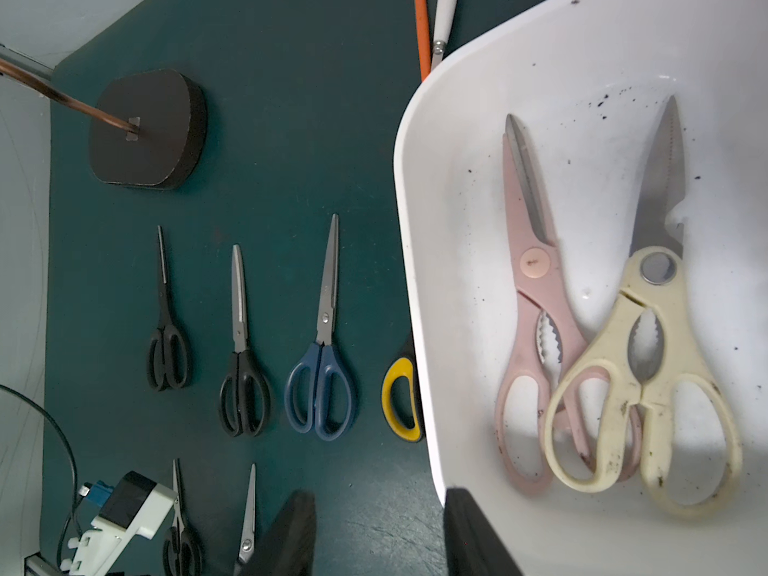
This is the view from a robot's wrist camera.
How much does the wrist need to advance for the fingertips to be even with the pink shears at pixel <533, 284>, in m? Just the number. 0.140
Are my finger tips less than 0.49 m off from the blue scissors at pixel <320, 379>? Return a boolean. True
What is the forward (approach-axis) distance from the jaw tips to the yellow-and-black scissors at pixel <400, 399>, in m? Just the number. 0.152
Where is the yellow-and-black scissors at pixel <400, 399> left-right relative to the gripper fingers, and how far, in m? Just the number. Positive means right. 0.021
how far should the hand go to the side and up or down to be in front of the pink shears at pixel <533, 284>
(in m) Just the number. Count right and up as positive. 0.095, 0.004
